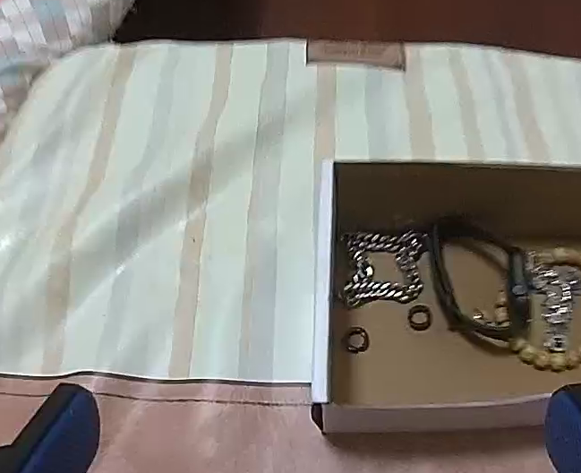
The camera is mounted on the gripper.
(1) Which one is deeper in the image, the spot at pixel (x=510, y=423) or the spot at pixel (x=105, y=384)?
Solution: The spot at pixel (x=105, y=384)
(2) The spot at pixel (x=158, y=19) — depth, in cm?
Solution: ~115.4 cm
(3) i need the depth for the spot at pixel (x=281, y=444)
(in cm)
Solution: ~26.6 cm
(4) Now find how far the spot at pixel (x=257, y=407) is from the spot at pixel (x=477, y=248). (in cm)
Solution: ~15.8 cm
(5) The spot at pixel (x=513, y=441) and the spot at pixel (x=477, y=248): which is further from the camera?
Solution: The spot at pixel (x=477, y=248)
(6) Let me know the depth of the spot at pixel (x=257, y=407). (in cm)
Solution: ~27.7 cm
